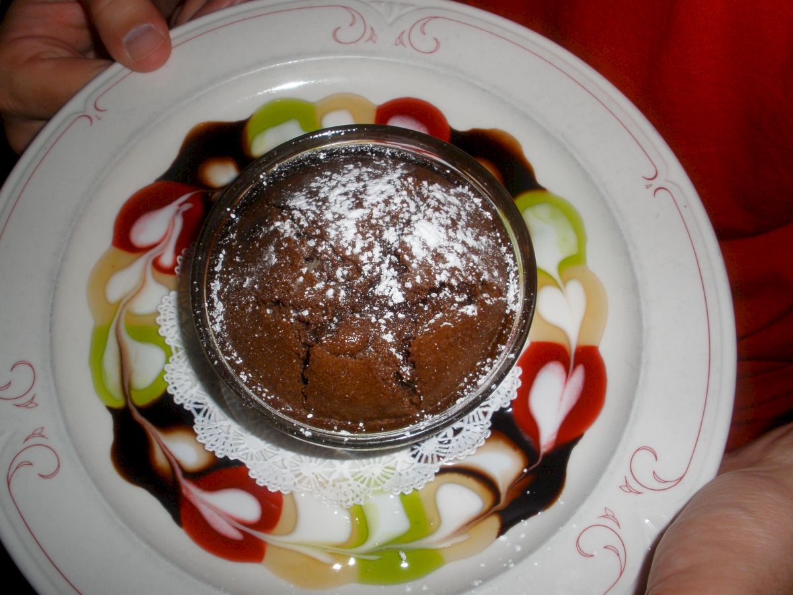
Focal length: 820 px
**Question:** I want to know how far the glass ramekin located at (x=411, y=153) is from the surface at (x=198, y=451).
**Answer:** 12 centimeters

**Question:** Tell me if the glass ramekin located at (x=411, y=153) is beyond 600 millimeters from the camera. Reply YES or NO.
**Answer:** NO

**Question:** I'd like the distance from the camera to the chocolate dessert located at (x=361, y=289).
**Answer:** 24 centimeters

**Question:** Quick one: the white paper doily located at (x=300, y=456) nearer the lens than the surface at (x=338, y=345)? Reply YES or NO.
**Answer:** NO

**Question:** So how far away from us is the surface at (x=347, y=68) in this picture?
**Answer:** 31 centimeters

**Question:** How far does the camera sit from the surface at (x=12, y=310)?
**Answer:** 28 centimeters

